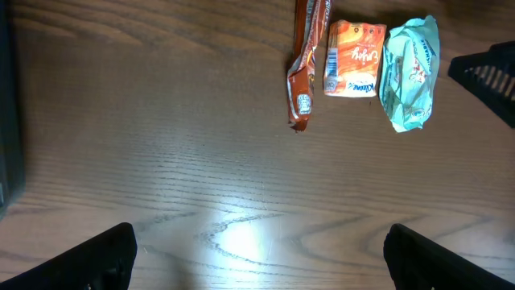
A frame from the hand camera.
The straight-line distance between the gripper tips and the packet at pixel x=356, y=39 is 23.4 cm.
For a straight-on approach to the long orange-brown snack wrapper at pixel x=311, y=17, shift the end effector 4.9 cm to the right and 7.3 cm up.
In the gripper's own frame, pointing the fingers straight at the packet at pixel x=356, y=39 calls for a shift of 9.6 cm to the right and 5.4 cm up.
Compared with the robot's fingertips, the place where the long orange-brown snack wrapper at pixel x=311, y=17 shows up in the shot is higher.
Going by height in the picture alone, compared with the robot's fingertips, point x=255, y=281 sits lower.
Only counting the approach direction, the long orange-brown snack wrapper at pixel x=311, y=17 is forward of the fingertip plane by 20.4 cm.
